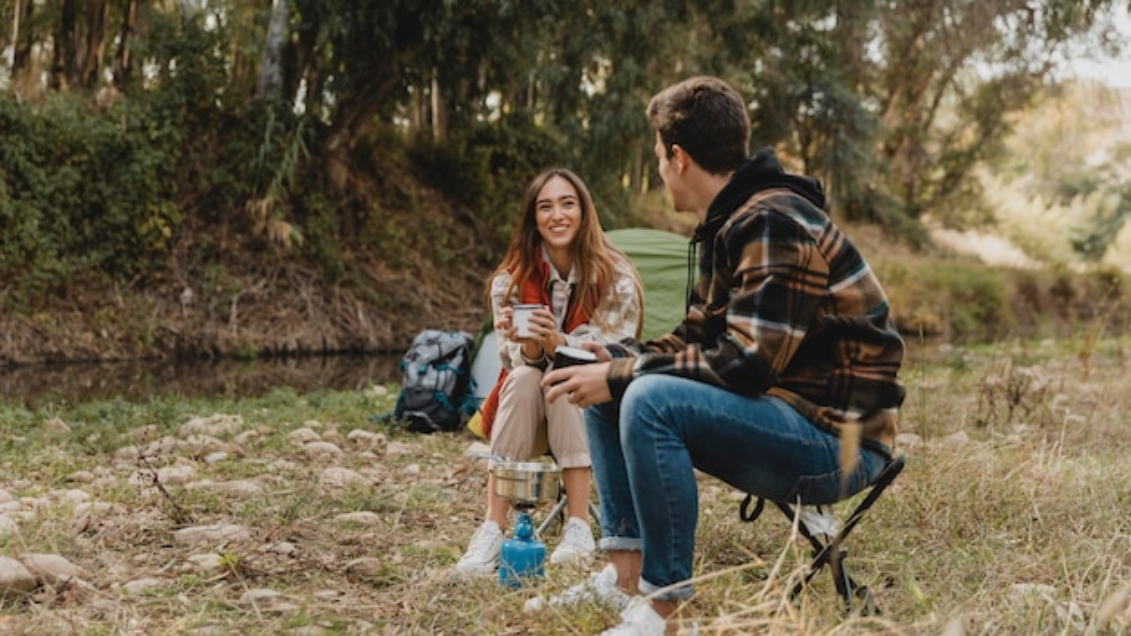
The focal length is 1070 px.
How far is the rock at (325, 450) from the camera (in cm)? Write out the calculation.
Edges: (302, 450), (342, 450)
Real span ≈ 18.0 cm
Span in the image = 342 − 302 = 40 px
Distance from the camera = focal length × real span ÷ span in the image = 1070 × 18.0 ÷ 40 = 481.5 cm
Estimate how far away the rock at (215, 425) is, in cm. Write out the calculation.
Edges: (180, 426), (243, 425)
Real span ≈ 31.0 cm
Span in the image = √((243 − 180)² + (426 − 425)²) = 63 px
Distance from the camera = focal length × real span ÷ span in the image = 1070 × 31.0 ÷ 63 = 526.5 cm
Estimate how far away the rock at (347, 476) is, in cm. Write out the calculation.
Edges: (319, 480), (367, 480)
Real span ≈ 18.6 cm
Span in the image = 367 − 319 = 48 px
Distance from the camera = focal length × real span ÷ span in the image = 1070 × 18.6 ÷ 48 = 414.6 cm
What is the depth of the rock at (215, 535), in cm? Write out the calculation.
Edges: (173, 538), (248, 530)
Real span ≈ 21.9 cm
Span in the image = √((248 − 173)² + (538 − 530)²) = 75 px
Distance from the camera = focal length × real span ÷ span in the image = 1070 × 21.9 ÷ 75 = 312.4 cm
